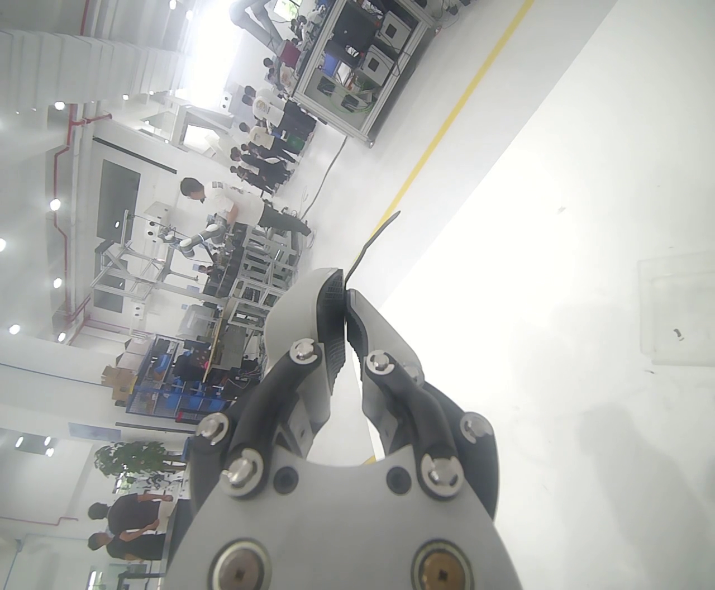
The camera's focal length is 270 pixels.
Pixel (142, 277) — depth? Use a full sentence.
Pixel (142, 277) appears at a camera distance of 3.80m.
Pixel (104, 453) — depth? Use a full sentence.
Pixel (104, 453) appears at a camera distance of 4.28m.
Pixel (203, 300) — depth? Use a full sentence.
Pixel (203, 300) appears at a camera distance of 4.22m.
Pixel (93, 395) — depth? Use a full sentence.
Pixel (93, 395) appears at a camera distance of 4.20m.
Pixel (210, 394) — depth? Use a full sentence.
Pixel (210, 394) appears at a camera distance of 4.78m.
